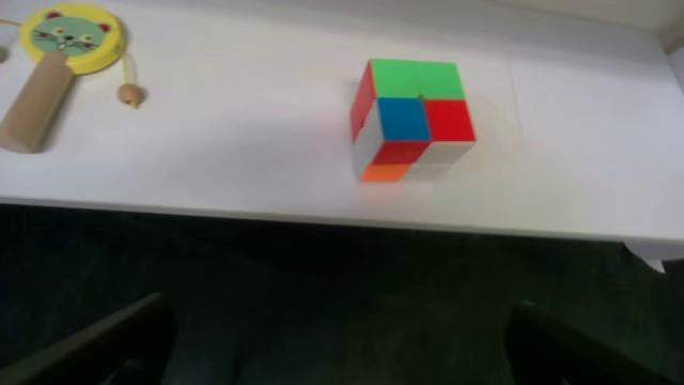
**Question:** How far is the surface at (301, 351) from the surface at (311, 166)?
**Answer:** They're about 136 mm apart.

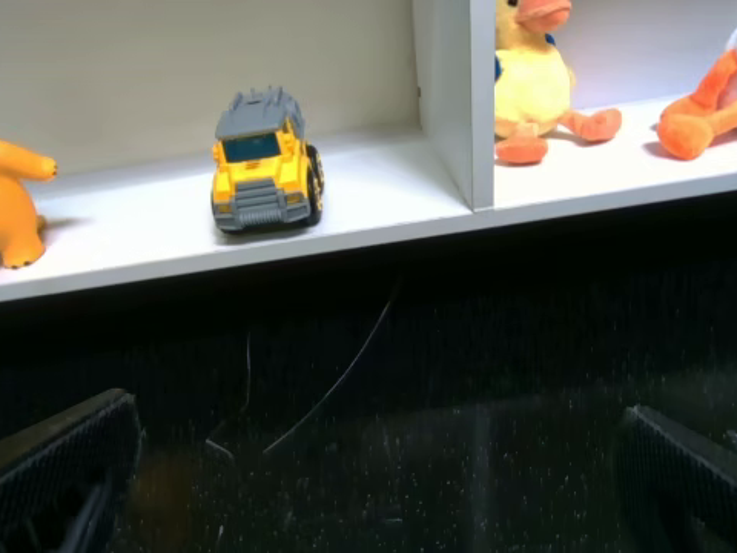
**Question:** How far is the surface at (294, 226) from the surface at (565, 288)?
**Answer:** They're about 209 mm apart.

